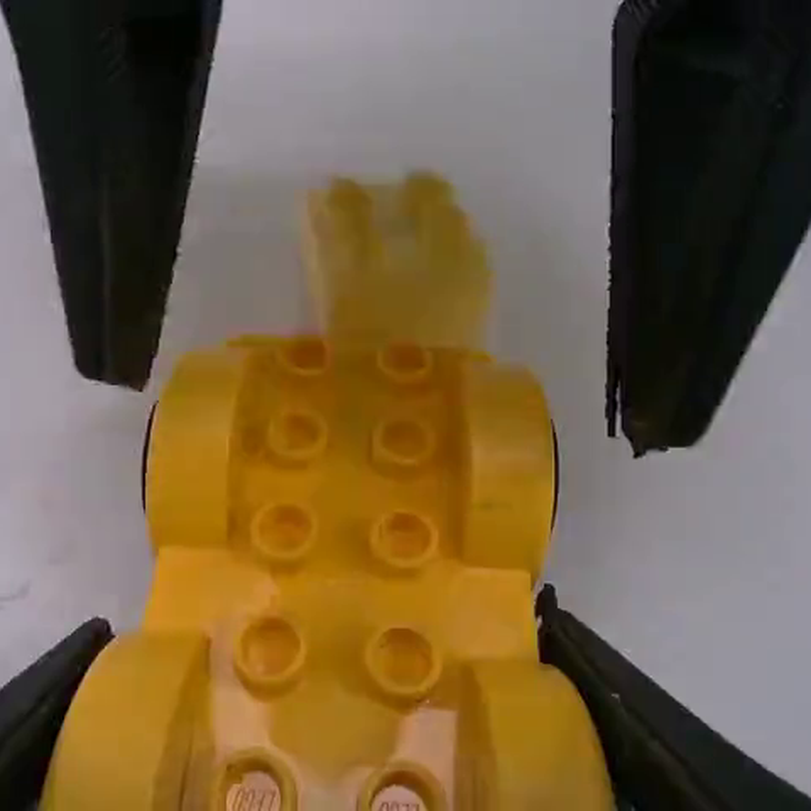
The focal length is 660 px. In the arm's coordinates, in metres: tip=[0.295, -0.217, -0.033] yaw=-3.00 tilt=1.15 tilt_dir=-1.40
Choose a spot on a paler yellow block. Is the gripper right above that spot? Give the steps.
Paler yellow block: at (332, 654)
Where the gripper would land: (325, 651)
Offset right in the image: about 0.002 m
Offset up in the image: about -0.005 m
Image right, in the arm's axes = (cos(yaw), sin(yaw)) = (cos(-3.00), sin(-3.00)) = (-0.990, -0.141)
Image up, in the arm's axes = (-sin(yaw), cos(yaw)) = (0.141, -0.990)
Move = offset right * image right + offset up * image up = 0.002 * (-0.990, -0.141) + (-0.005) * (0.141, -0.990) = (-0.003, 0.005) m
New position = tip + move = (0.295, -0.217) + (-0.003, 0.005) = (0.292, -0.212) m
Length of the move = sqrt((-0.003)^2 + 0.005^2) = 0.006 m
Lined up (within 0.02 m)? 0.006 < 0.02, so yes
